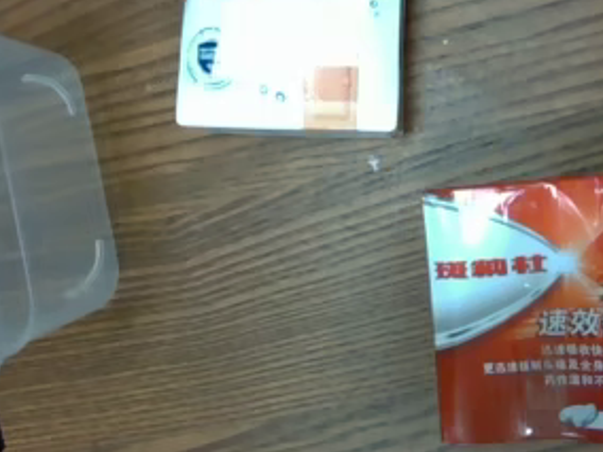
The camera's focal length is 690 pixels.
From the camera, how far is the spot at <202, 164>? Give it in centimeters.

I'd say 28.7 cm.

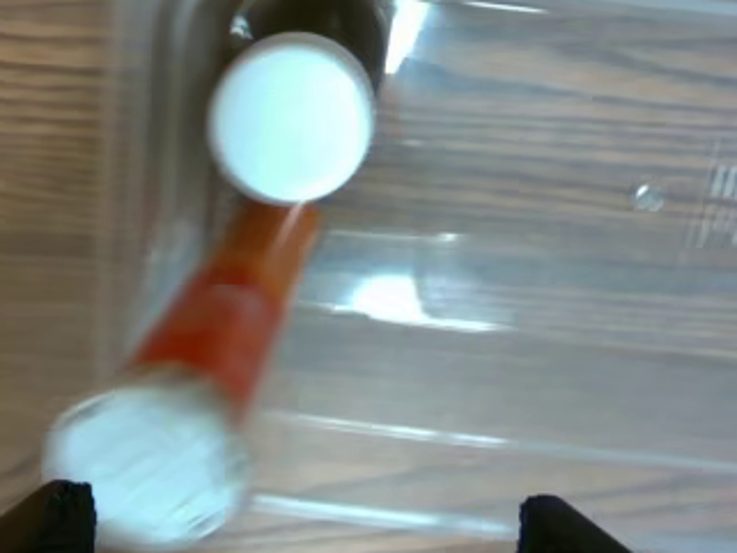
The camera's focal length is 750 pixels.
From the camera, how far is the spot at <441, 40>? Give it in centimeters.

I'd say 23.9 cm.

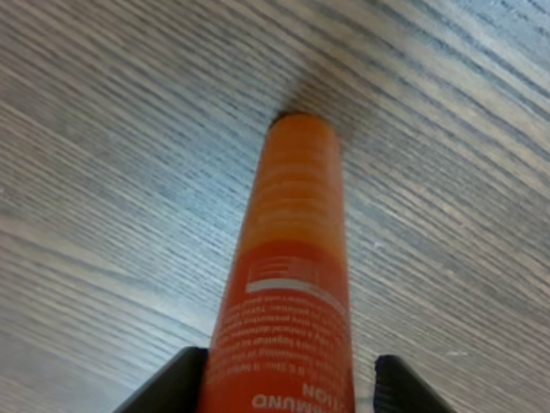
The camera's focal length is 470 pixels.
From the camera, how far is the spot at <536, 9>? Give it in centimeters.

I'd say 13.4 cm.

